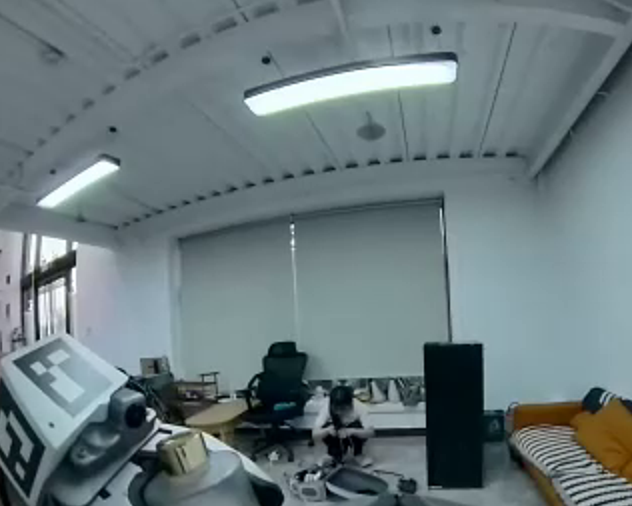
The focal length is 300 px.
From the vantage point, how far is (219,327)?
4.099 metres

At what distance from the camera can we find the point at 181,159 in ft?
10.681

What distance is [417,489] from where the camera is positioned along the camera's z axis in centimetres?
165.3

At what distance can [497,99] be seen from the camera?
2205mm

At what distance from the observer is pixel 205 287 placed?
14.259 feet

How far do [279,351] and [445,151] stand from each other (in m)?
2.875

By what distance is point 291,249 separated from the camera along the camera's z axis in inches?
156.65

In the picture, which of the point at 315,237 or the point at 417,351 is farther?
the point at 315,237

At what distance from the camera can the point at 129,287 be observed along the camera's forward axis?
15.540 feet

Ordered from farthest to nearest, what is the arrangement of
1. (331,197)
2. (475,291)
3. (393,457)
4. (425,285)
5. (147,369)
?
(147,369) > (331,197) > (425,285) > (475,291) > (393,457)

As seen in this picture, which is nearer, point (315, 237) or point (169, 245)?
point (315, 237)

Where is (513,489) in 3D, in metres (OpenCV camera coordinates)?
(1.324, 1.593, 1.359)

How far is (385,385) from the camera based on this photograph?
309.7 centimetres

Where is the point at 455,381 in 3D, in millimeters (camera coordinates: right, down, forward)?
(906, 822, 1726)

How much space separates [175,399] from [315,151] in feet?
11.622

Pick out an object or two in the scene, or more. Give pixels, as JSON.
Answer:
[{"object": "container", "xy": [179, 477]}]

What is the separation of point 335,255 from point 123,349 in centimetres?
367.4

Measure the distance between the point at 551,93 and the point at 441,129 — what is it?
40.08 inches
